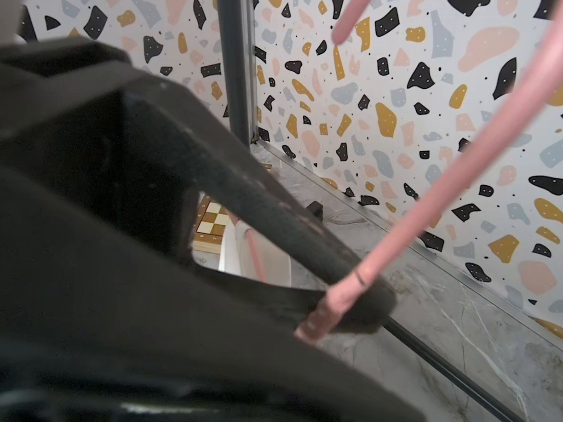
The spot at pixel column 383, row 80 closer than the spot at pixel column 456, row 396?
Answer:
no
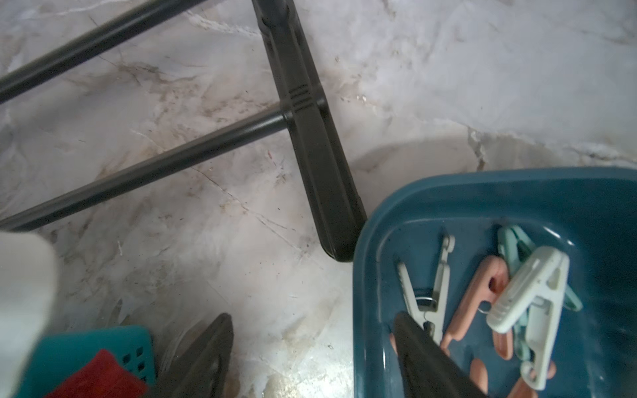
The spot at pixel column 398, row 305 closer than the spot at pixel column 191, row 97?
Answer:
yes
